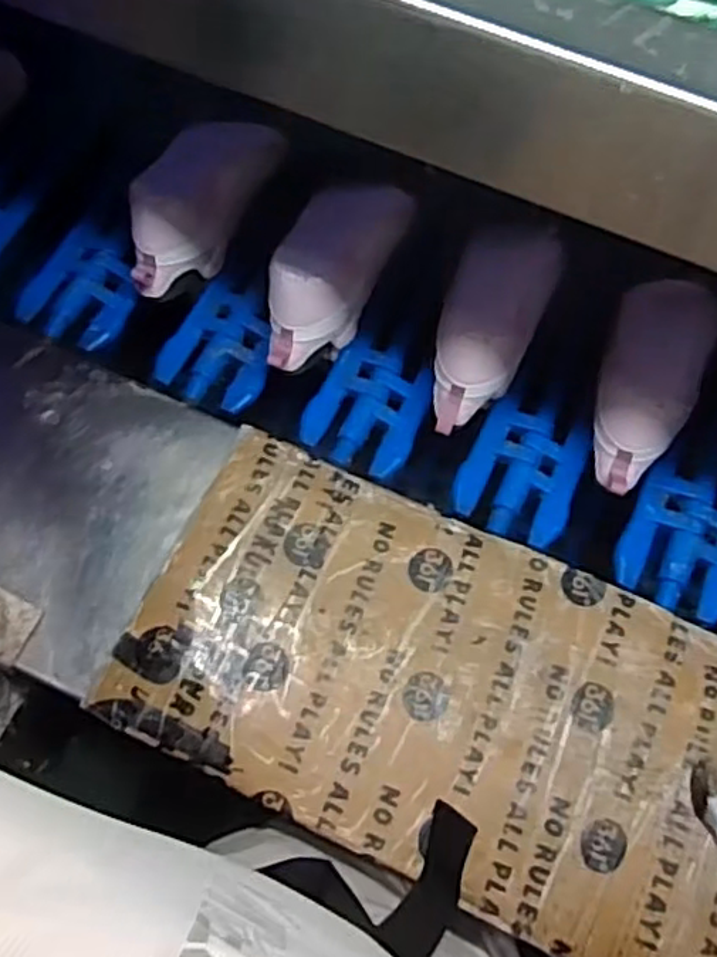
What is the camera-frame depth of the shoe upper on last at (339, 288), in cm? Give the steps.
Edge pixels: (370, 185), (276, 369)
Physical span parallel to the image plane ≈ 17.1 cm
Span in pixels = √((370 - 276)² + (369 - 185)²) = 207 px
Focal length ≈ 830 px
Distance from the camera = focal length · physical span / span in pixels = 830 · 17.1 / 207 = 68.6 cm
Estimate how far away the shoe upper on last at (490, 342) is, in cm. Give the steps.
Edge pixels: (529, 227), (439, 433)
Physical span parallel to the image plane ≈ 18.6 cm
Span in pixels = √((529 - 439)² + (433 - 227)²) = 225 px
Distance from the camera = focal length · physical span / span in pixels = 830 · 18.6 / 225 = 68.6 cm
